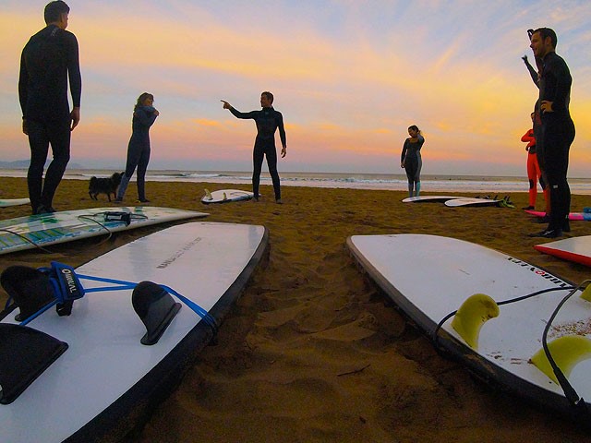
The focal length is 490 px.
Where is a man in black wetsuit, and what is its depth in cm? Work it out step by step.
Position in the image: (554, 127)
Edges: (548, 28), (560, 234)
Span in pixels = √((560 - 548)² + (234 - 28)²) = 206 px
Actual span ≈ 195.8 cm
Depth = focal length × actual span / span in pixels = 490 × 195.8 / 206 = 465.7 cm
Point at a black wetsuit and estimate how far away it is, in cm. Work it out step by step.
Position in the image: (48, 106)
Edges: (44, 206), (52, 25)
Span in pixels = √((52 - 44)² + (206 - 25)²) = 181 px
Actual span ≈ 172.4 cm
Depth = focal length × actual span / span in pixels = 490 × 172.4 / 181 = 466.7 cm
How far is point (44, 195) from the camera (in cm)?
476.0
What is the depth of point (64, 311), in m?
2.496
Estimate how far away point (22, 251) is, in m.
3.721
